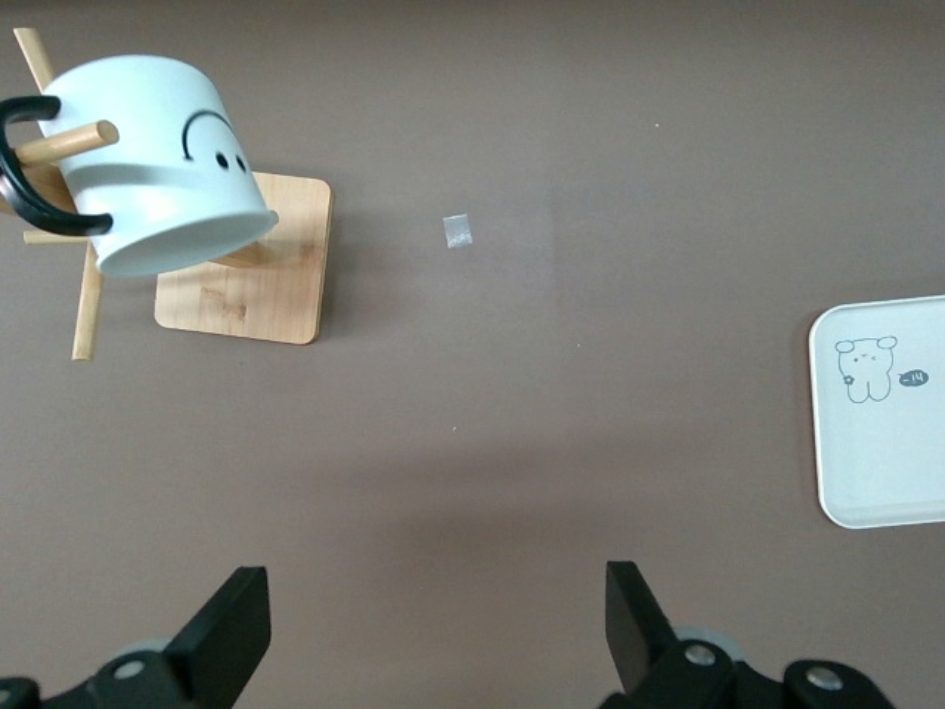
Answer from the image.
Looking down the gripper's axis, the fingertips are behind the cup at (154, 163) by 125 mm.
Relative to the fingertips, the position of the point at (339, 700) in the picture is lower.
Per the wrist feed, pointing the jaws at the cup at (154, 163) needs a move up.
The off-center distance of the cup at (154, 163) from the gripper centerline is 147 mm left.
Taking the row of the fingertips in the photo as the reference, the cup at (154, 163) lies above it.
